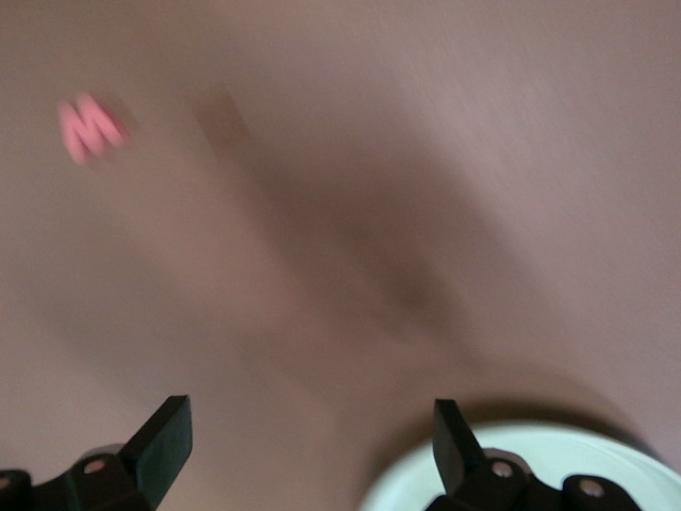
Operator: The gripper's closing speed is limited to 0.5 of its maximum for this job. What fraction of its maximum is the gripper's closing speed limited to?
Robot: The closing speed is limited to 0.5 of its maximum.
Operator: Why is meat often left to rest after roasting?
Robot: Resting lets the juices settle back into the meat so that less runs out when it is cut.
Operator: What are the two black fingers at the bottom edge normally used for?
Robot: They are normally used for gripping and picking up objects.
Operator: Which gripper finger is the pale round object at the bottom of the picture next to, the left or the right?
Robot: The pale round object is next to the right gripper finger.
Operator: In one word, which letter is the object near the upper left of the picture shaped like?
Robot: M
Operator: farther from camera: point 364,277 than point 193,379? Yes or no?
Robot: No
